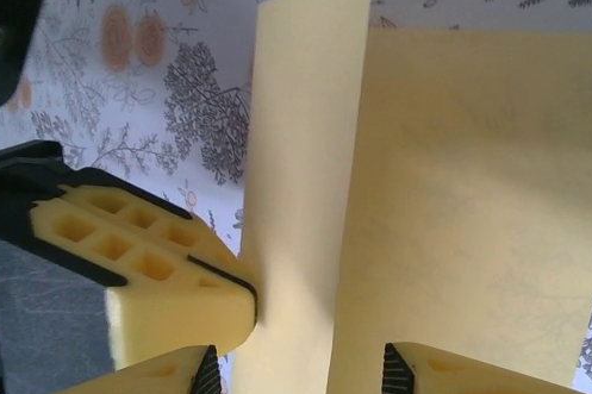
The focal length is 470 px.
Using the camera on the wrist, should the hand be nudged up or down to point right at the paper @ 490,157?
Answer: up
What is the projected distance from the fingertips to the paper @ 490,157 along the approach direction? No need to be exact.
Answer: about 0.06 m
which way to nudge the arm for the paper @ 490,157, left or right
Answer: right
